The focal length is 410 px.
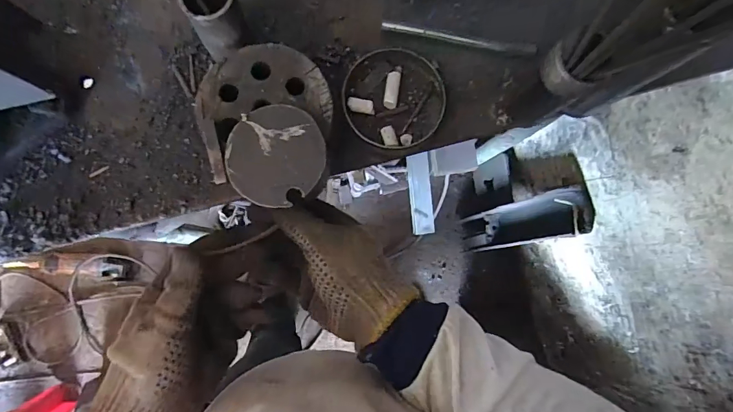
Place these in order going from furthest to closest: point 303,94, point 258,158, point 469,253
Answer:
point 469,253 → point 303,94 → point 258,158

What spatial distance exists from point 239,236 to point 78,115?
190 mm

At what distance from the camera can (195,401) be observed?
0.979 ft

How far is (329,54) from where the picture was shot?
37.3 centimetres

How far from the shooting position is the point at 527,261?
47.20 inches

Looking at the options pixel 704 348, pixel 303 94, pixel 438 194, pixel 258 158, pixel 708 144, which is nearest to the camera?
pixel 258 158

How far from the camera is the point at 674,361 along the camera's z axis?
0.72 m

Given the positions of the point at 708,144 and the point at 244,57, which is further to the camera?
the point at 708,144

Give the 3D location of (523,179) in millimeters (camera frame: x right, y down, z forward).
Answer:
(411, -70, 1082)

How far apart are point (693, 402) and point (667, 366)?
0.06 m

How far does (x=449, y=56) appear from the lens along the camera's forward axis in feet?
1.24

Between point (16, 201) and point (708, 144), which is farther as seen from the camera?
point (708, 144)

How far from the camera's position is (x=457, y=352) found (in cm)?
28.4

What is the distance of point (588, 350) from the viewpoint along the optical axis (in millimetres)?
980

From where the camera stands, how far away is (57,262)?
3.677 ft

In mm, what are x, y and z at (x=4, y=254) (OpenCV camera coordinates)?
(-295, 39, 319)

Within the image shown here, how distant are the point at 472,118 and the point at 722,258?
0.48 meters

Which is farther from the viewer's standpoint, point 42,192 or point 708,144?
point 708,144

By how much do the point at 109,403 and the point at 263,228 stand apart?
0.16 meters

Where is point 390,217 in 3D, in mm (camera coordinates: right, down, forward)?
(71, 35, 1249)

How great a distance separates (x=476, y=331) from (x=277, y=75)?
251mm

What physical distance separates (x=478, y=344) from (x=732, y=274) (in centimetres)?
51.4

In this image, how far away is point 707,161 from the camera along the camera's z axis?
57.9 cm
